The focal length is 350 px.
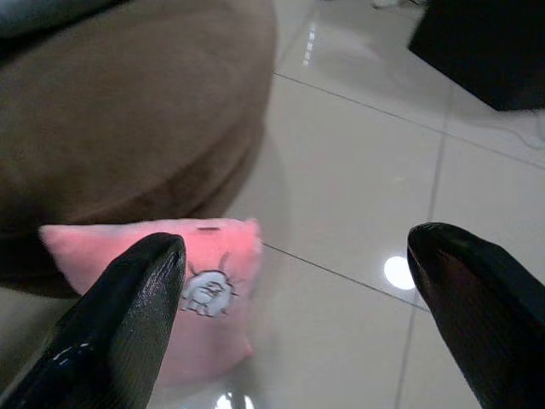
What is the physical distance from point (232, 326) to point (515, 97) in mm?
1070

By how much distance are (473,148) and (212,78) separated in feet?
2.756

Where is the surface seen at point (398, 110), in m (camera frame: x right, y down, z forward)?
(0.393, -0.285, 1.051)

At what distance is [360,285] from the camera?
30.42 inches

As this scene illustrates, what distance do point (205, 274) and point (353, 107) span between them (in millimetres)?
802

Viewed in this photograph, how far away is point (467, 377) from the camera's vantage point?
8.0 centimetres

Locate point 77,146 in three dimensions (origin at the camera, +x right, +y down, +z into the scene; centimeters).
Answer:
(-23.0, -6.8, 40.9)

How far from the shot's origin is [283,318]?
0.721 m

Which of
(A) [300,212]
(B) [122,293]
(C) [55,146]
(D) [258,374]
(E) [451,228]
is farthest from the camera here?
(A) [300,212]

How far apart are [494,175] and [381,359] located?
2.030 feet

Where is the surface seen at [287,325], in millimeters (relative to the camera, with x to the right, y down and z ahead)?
(34, 252, 714)

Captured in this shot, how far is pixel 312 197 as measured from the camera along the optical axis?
87.7 centimetres

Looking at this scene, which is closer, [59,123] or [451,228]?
[451,228]

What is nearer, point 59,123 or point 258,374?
point 59,123

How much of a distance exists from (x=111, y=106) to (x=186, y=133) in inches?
3.84

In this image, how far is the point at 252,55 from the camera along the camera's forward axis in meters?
0.568

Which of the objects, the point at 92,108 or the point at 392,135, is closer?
the point at 92,108

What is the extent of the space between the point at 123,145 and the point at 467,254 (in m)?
0.426

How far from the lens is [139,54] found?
0.461 metres

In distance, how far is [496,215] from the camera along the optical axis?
889 millimetres

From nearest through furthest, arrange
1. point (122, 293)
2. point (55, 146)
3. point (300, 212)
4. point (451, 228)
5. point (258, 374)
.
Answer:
point (122, 293) < point (451, 228) < point (55, 146) < point (258, 374) < point (300, 212)

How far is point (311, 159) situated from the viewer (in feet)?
3.051

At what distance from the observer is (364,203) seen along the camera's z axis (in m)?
0.878
